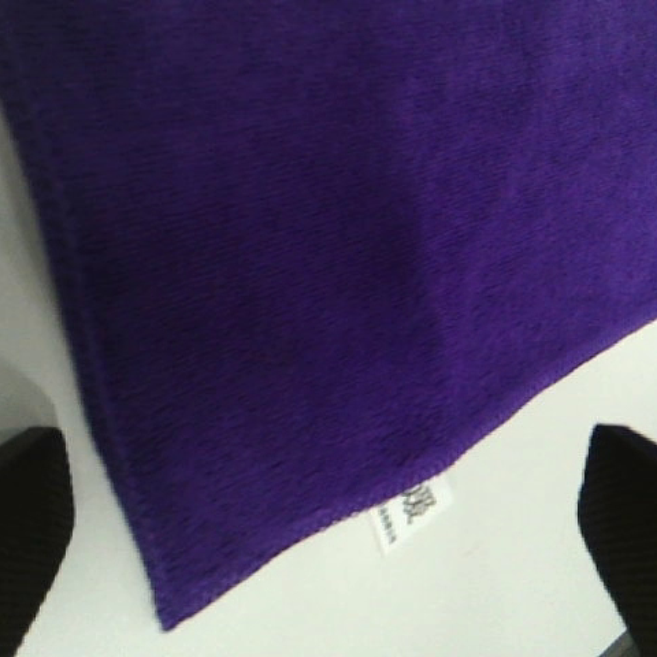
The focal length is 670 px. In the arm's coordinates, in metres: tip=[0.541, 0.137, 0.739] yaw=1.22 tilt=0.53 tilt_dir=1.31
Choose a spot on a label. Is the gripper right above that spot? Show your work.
Label: pixel (408, 515)
Spot straight below the gripper: (265, 420)
Offset right in the image ~ 0.039 m
Offset up in the image ~ -0.036 m
Image right, in the arm's axes = (cos(yaw), sin(yaw)) = (cos(1.22), sin(1.22)) = (0.344, 0.939)
Image up, in the arm's axes = (-sin(yaw), cos(yaw)) = (-0.939, 0.344)
Move = offset right * image right + offset up * image up = 0.039 * (0.344, 0.939) + (-0.036) * (-0.939, 0.344) = (0.047, 0.024) m
Goal = tip + move = (0.541, 0.137) + (0.047, 0.024) = (0.588, 0.161) m
Length of the move = sqrt(0.047**2 + 0.024**2) = 0.053 m
Lined up (within 0.02 m)? 0.053 >= 0.02, so no
